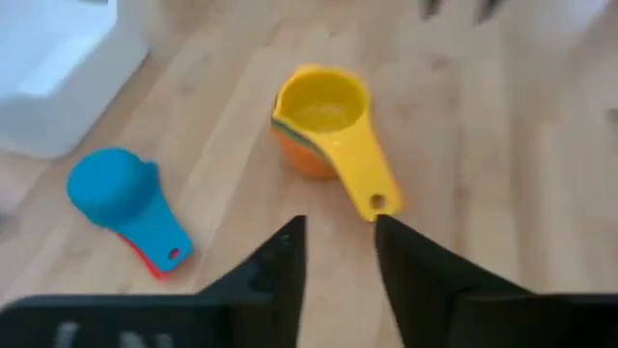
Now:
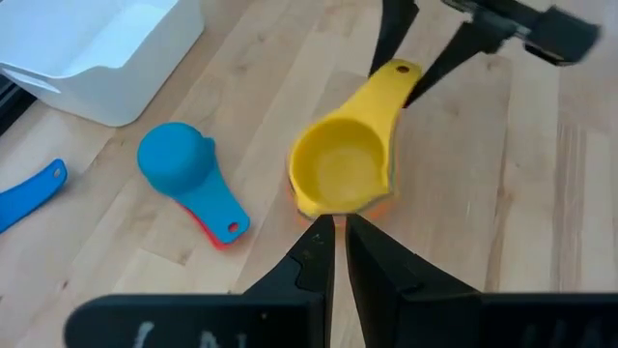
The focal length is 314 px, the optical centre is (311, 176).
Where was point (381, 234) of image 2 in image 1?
on the gripper
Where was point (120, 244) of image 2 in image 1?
[49, 286]
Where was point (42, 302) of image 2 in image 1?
out of view
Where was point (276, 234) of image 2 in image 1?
[224, 258]
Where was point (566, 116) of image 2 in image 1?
[515, 110]
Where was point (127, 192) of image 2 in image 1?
[61, 228]
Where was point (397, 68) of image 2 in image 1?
moved
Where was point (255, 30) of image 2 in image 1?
[201, 51]
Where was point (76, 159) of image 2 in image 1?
[3, 196]
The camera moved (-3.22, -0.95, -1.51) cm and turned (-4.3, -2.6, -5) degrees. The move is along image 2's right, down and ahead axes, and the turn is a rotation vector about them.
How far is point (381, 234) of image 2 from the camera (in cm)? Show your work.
Same point in image 1: it moves with the camera, so can't triangulate
Depth ≈ 8.6 cm
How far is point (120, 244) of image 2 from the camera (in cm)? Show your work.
Same point in image 1: (49, 286)
Lens distortion: small
With the camera's turn undone = (49, 286) rotated by (4.3, 2.6, 5) degrees = (70, 236)
Parallax in x = 70 - 120 = -50 px
Pixels from centre = 70 - 311 = -241 px
Depth = (focal length · move right - pixels from centre · move ahead) / parallax = (314 · (-3.22) - (-241) · (-1.51)) / (-50) = (-1011.08 - 363.91) / (-50) = -1374.99 / (-50) = 27.5 cm
